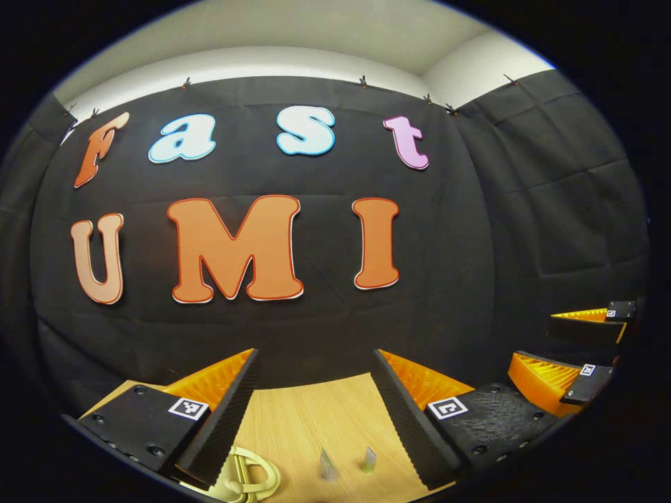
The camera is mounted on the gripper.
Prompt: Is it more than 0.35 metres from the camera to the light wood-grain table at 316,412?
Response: yes

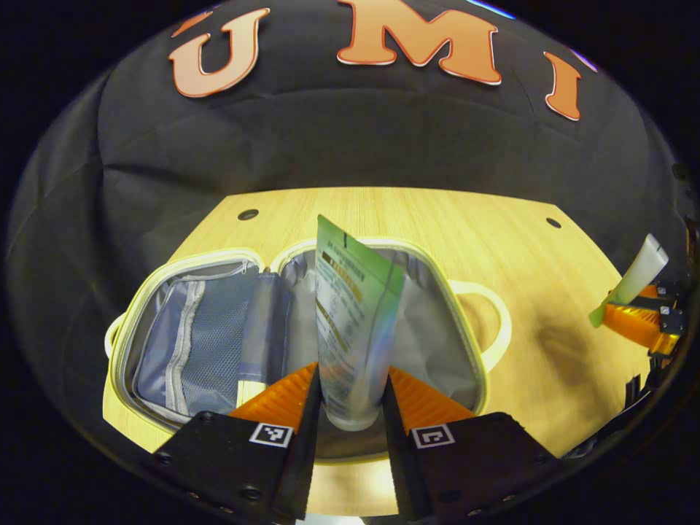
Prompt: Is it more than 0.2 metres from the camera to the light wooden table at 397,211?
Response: yes

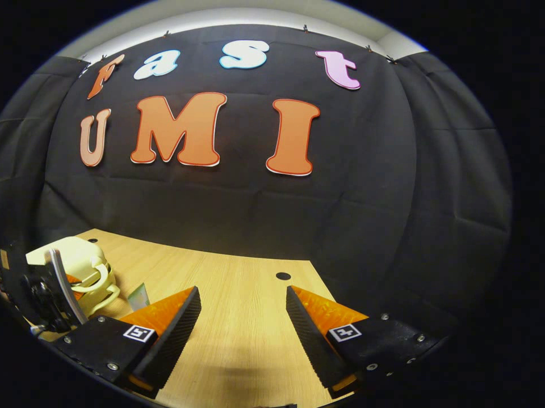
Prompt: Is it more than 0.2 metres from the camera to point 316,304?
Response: no

